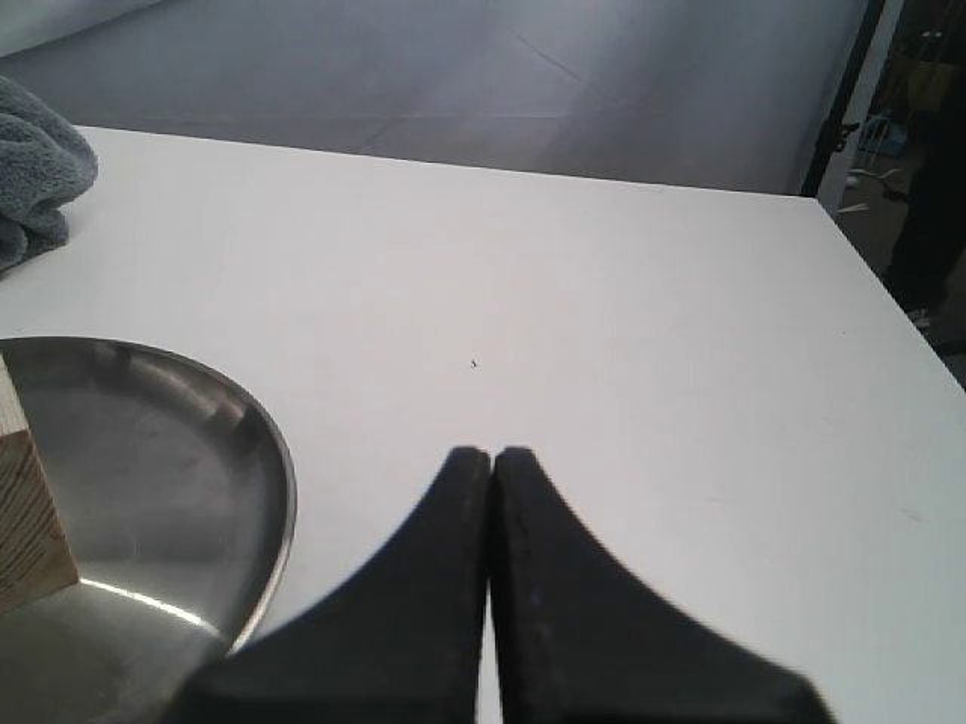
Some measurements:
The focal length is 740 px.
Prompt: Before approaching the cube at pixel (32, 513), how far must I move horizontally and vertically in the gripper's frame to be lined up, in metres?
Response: You'd move 0.16 m left and 0.08 m down.

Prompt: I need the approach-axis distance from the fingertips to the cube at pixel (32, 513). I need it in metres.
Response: It's 0.13 m.

